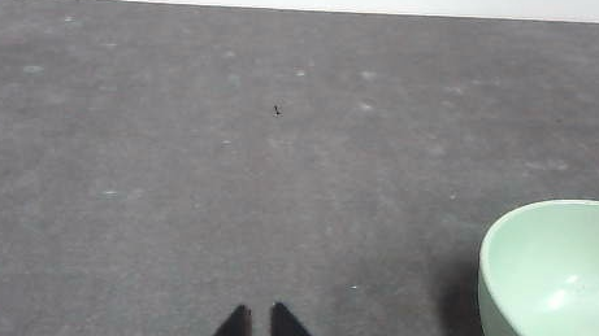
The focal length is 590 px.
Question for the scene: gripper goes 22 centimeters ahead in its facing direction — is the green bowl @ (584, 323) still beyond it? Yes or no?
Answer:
No
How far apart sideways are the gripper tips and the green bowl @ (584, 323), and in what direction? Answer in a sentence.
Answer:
The lateral move that lines the hand up with the green bowl @ (584, 323) is 154 millimeters right.
